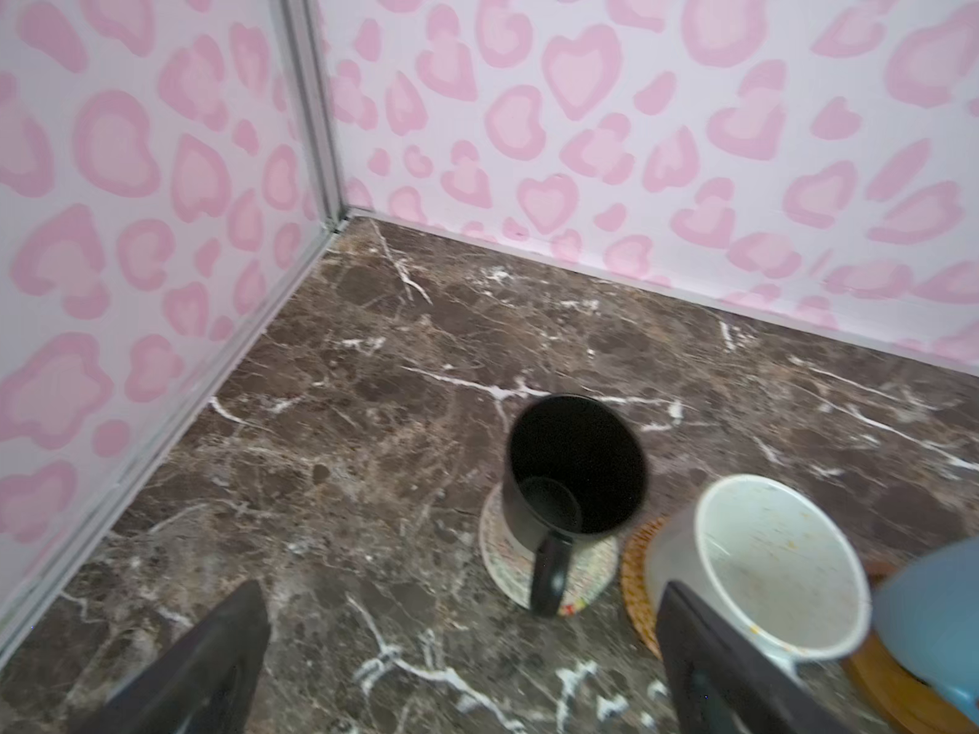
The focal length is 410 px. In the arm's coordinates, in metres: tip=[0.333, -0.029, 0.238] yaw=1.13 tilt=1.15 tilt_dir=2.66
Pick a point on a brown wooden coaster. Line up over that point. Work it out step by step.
Brown wooden coaster: at (635, 598)
Spot straight below the gripper: (435, 680)
Offset right in the picture ≈ 0.145 m
Offset up in the picture ≈ 0.045 m
Picture right, in the arm's axes = (cos(yaw), sin(yaw)) = (cos(1.13), sin(1.13)) = (0.427, 0.904)
Picture up, in the arm's axes = (-sin(yaw), cos(yaw)) = (-0.904, 0.427)
Move = offset right × picture right + offset up × picture up = 0.145 × (0.427, 0.904) + 0.045 × (-0.904, 0.427) = (0.021, 0.150) m
Target = tip + move = (0.333, -0.029) + (0.021, 0.150) = (0.354, 0.121) m
Distance to move = √(0.021² + 0.150²) = 0.151 m
Lined up to begin with (within 0.02 m)? 0.151 ≥ 0.02, so no
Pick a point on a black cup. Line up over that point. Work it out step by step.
Black cup: at (574, 480)
Spot straight below the gripper: (435, 680)
Offset right in the picture ≈ 0.105 m
Offset up in the picture ≈ 0.118 m
Picture right, in the arm's axes = (cos(yaw), sin(yaw)) = (cos(1.13), sin(1.13)) = (0.427, 0.904)
Picture up, in the arm's axes = (-sin(yaw), cos(yaw)) = (-0.904, 0.427)
Move = offset right × picture right + offset up × picture up = 0.105 × (0.427, 0.904) + 0.118 × (-0.904, 0.427) = (-0.062, 0.145) m
Target = tip + move = (0.333, -0.029) + (-0.062, 0.145) = (0.271, 0.116) m
Distance to move = √((-0.062)² + 0.145²) = 0.158 m
Lined up to begin with (within 0.02 m)? 0.158 ≥ 0.02, so no
